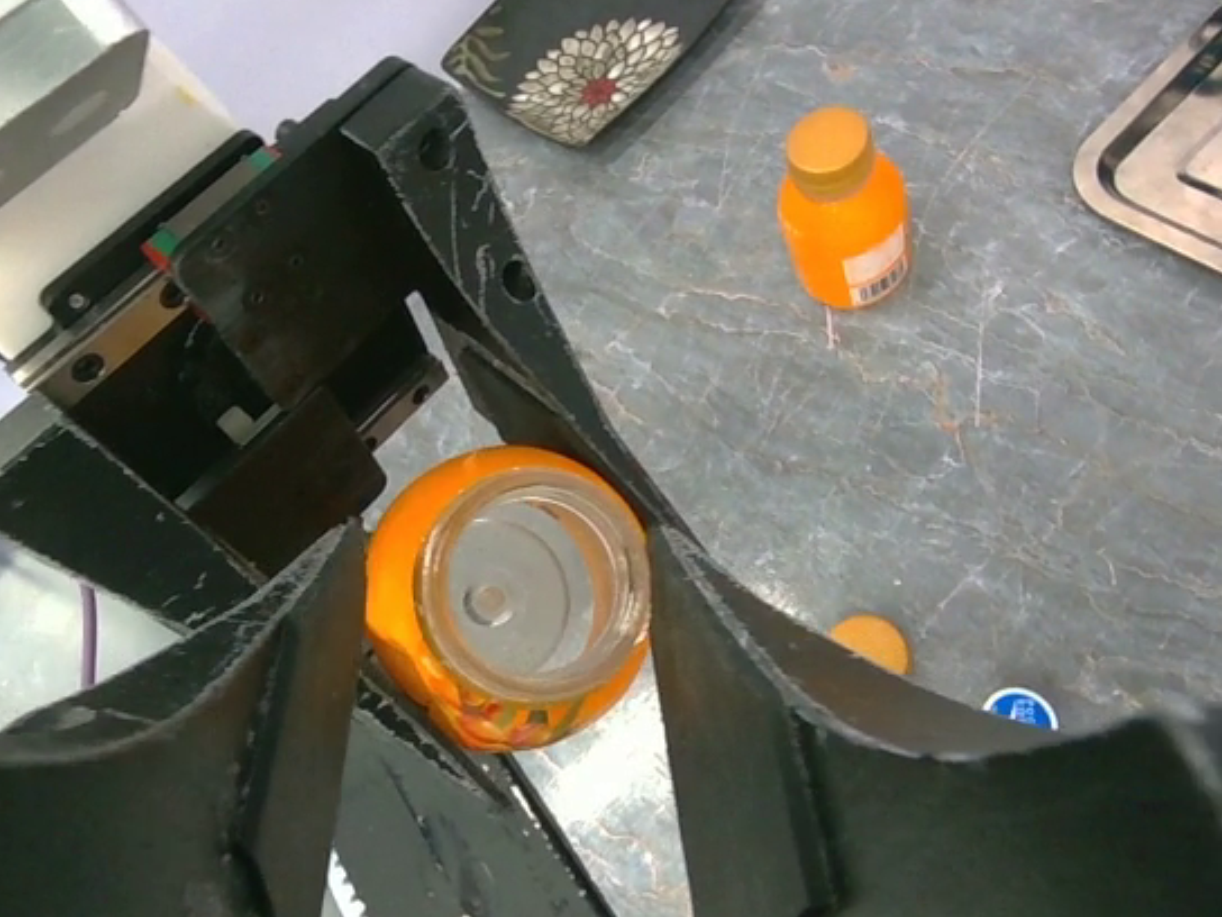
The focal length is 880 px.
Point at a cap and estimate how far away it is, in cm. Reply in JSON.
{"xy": [827, 147], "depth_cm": 41.6}
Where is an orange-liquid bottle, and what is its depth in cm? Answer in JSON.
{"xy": [843, 192], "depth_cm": 42.3}
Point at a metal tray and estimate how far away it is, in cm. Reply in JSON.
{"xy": [1157, 169], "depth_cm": 45.8}
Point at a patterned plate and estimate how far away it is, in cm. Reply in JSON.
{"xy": [614, 1], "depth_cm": 67.4}
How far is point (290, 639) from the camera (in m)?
0.098
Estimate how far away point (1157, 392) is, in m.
0.421
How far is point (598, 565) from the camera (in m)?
0.171
